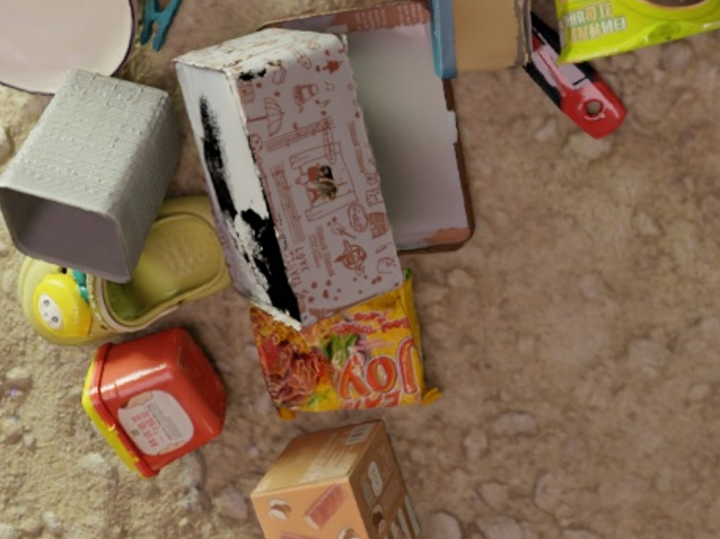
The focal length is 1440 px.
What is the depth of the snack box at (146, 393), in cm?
105.8
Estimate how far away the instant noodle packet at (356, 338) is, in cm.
103.0
